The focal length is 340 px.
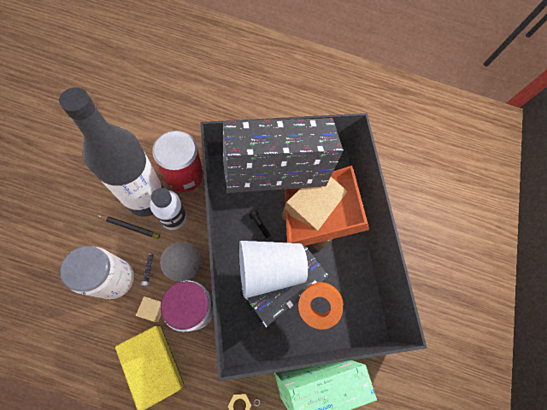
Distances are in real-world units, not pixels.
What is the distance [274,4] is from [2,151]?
156.8 cm

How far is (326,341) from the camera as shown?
58.7cm

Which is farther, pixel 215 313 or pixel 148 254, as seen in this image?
pixel 148 254

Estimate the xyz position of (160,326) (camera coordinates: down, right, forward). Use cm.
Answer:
(20.4, -18.9, 56.3)

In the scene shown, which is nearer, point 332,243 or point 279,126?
point 279,126

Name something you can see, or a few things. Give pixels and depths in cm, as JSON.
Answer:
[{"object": "sponge", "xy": [149, 367], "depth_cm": 51.6}, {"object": "jar", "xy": [96, 272], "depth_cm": 47.0}, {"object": "nut", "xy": [239, 396], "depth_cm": 53.3}, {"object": "block", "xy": [149, 309], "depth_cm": 54.9}]

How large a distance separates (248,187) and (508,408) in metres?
0.591

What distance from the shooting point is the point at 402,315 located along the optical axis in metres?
0.544

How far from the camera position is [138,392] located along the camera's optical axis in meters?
0.504

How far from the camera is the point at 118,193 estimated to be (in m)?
0.521

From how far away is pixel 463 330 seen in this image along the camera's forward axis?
62.1cm

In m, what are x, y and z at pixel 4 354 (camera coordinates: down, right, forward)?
(0.238, -0.427, 0.535)

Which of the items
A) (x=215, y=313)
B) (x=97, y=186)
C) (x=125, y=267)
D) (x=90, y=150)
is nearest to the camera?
(x=90, y=150)

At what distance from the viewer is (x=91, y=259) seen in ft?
1.560

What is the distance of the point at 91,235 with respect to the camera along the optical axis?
610 millimetres

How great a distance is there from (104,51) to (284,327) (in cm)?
69.6

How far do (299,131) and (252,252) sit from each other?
0.196m

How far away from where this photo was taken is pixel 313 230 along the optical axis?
1.871ft
